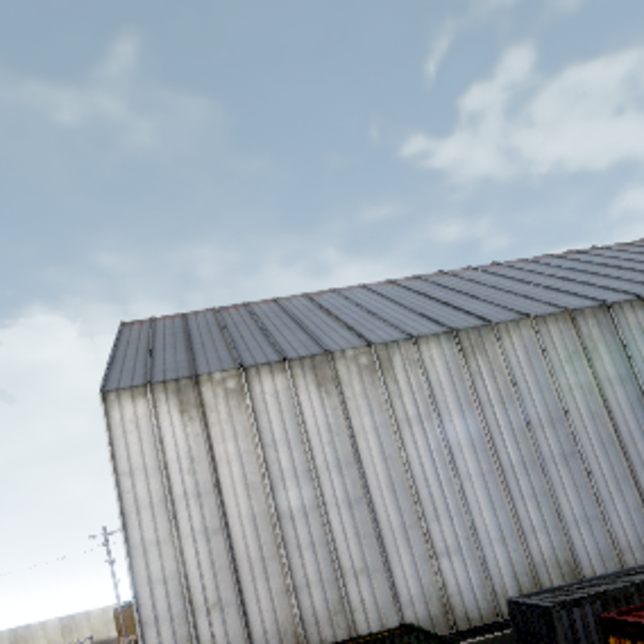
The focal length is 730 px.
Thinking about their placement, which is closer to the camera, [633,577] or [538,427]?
[633,577]

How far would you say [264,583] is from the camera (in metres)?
20.1

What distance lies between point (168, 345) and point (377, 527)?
1172cm

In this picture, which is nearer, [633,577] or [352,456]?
[633,577]

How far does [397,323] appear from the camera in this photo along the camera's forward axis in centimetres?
2712

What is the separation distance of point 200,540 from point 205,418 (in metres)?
3.89

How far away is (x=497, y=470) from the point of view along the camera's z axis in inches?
876

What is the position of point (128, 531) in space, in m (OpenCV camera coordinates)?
(-5.62, 6.13, 20.62)

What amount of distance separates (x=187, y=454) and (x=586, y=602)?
40.4 feet

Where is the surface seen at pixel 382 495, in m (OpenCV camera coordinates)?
(1.85, 5.36, 21.64)

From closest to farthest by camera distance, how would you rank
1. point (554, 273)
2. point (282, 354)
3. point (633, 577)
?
point (633, 577)
point (282, 354)
point (554, 273)

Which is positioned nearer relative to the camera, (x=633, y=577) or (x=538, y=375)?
(x=633, y=577)

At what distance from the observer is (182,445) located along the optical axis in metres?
22.1

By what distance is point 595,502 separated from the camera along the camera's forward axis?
2191 centimetres

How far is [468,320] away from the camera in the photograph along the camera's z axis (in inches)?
1021

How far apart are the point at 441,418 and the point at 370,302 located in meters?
9.84

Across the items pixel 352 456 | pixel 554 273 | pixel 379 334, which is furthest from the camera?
pixel 554 273

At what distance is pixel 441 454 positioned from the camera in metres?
22.5

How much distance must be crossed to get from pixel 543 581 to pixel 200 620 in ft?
33.5

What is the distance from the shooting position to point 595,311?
25.6 m

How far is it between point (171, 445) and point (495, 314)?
12387mm

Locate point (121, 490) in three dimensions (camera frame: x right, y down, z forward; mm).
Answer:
(-5912, 5055, 21247)

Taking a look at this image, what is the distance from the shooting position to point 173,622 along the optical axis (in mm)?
19362
